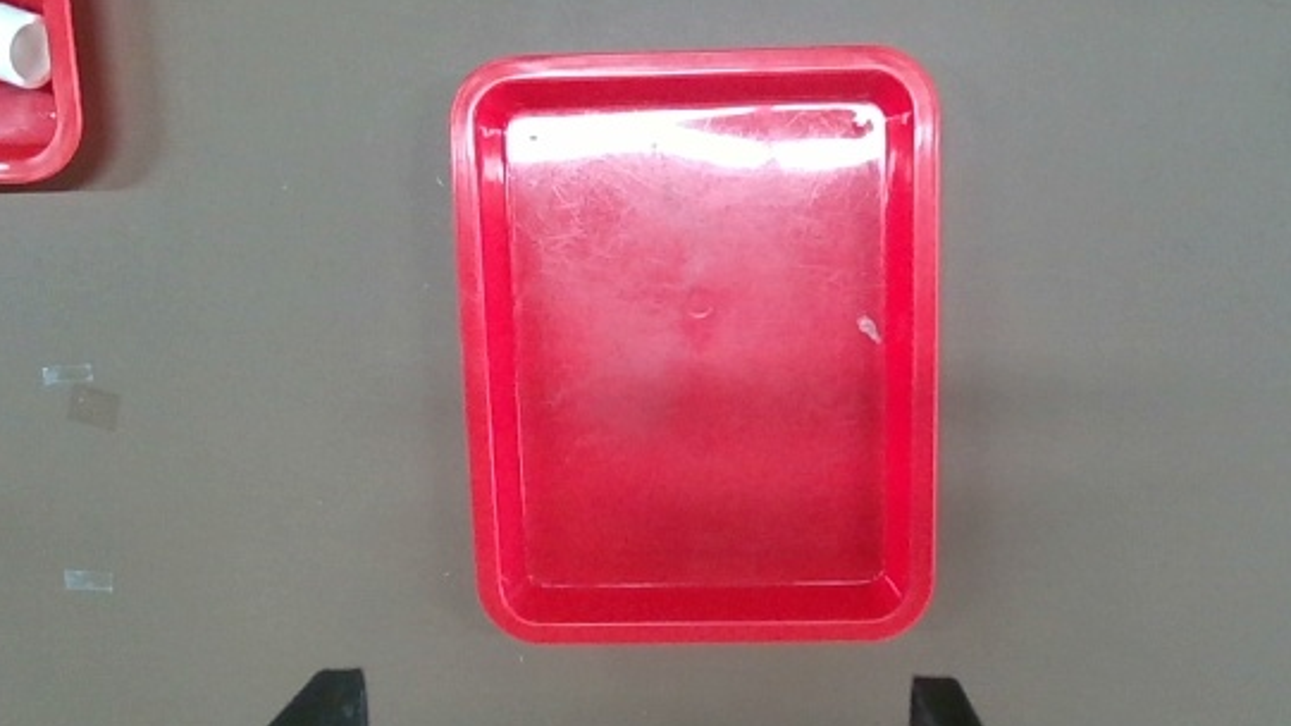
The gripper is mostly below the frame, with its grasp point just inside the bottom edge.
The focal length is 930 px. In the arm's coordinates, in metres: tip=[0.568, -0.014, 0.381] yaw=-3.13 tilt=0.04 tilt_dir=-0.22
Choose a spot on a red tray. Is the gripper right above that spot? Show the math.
Red tray: at (705, 359)
Spot straight below the gripper: (712, 393)
Offset right in the image ~ -0.004 m
Offset up in the image ~ 0.020 m
Image right, in the arm's axes = (cos(yaw), sin(yaw)) = (cos(-3.13), sin(-3.13)) = (-1.000, -0.012)
Image up, in the arm's axes = (-sin(yaw), cos(yaw)) = (0.012, -1.000)
Move = offset right * image right + offset up * image up = -0.004 * (-1.000, -0.012) + 0.020 * (0.012, -1.000) = (0.004, -0.020) m
Target = tip + move = (0.568, -0.014) + (0.004, -0.020) = (0.572, -0.034) m
Length of the move = sqrt(0.004**2 + (-0.020)**2) = 0.02040 m
Lined up (within 0.02 m)? 0.02040 >= 0.02, so no
